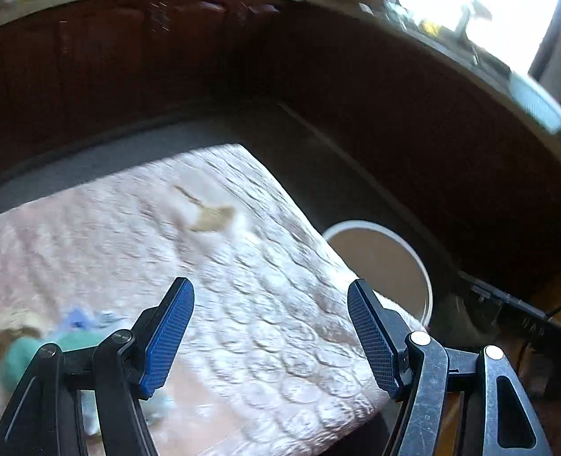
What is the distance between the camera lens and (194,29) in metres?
0.994

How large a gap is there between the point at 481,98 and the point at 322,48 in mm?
879

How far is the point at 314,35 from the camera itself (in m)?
1.241

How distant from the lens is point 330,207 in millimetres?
1258

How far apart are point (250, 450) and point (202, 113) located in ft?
5.187

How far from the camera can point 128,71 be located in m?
0.960

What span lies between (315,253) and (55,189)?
1189 mm

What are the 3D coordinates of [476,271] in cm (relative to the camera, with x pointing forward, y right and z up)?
(106.6, 93.8, -21.8)

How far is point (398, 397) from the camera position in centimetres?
6.4

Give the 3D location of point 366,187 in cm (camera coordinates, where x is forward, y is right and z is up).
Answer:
(140.6, 45.8, 21.0)

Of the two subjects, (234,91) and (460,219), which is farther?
(234,91)

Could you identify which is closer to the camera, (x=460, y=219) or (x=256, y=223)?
(x=256, y=223)

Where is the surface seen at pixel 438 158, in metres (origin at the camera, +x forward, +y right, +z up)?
(1.045, 0.701, 0.299)

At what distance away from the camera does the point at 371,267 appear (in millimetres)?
630

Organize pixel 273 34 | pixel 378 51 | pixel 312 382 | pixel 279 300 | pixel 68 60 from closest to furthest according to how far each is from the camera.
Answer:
pixel 312 382, pixel 279 300, pixel 68 60, pixel 378 51, pixel 273 34

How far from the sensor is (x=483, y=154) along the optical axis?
863 mm

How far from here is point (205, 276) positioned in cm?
32.5

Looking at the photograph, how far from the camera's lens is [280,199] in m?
0.427

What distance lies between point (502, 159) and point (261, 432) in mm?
1164

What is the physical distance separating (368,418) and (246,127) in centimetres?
152.1

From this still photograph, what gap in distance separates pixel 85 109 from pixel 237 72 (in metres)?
0.843

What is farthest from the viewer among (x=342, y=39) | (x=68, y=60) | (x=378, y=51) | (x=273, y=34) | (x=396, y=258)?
(x=273, y=34)

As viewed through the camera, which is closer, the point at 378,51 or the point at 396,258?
the point at 396,258
